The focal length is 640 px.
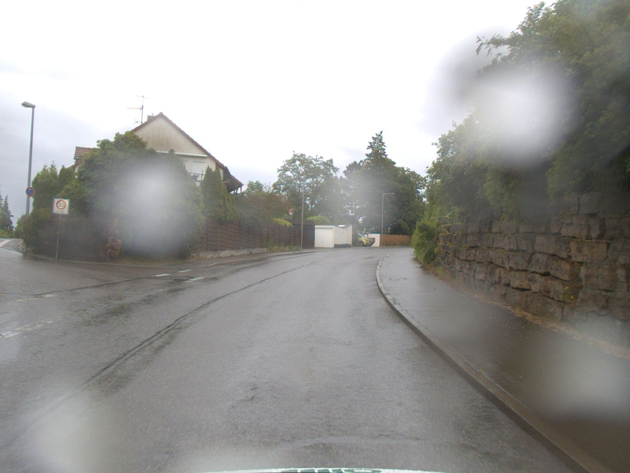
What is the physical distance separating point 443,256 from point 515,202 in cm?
1233

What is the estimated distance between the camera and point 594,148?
351 inches

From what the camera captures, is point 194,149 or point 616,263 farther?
point 194,149

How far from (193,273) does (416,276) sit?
836cm

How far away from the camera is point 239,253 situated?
40.4 m

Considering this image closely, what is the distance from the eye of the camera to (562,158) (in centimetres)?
970

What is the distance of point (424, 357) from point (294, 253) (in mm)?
42285

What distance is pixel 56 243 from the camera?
2620 cm

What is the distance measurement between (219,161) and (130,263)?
1590 cm

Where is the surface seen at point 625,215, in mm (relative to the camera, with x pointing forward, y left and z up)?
(9492, -4573, 293)

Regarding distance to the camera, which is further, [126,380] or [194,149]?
[194,149]

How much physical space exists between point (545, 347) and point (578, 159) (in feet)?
8.33

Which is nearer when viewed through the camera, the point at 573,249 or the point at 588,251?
the point at 588,251

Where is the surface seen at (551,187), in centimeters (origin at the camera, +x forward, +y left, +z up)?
(1202, -442, 87)

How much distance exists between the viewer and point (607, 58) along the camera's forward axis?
7.35 metres

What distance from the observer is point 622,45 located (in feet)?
23.3

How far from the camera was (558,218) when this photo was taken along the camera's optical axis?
1176cm

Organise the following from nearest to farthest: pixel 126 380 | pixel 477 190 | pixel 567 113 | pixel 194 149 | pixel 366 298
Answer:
pixel 126 380 < pixel 567 113 < pixel 366 298 < pixel 477 190 < pixel 194 149

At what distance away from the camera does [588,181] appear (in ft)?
33.5

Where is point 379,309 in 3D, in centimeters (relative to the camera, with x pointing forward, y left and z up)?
(1375, -140, -150)

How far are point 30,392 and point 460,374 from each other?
4.62 m

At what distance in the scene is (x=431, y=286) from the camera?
62.3ft

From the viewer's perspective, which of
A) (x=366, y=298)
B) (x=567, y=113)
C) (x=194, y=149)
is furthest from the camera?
(x=194, y=149)
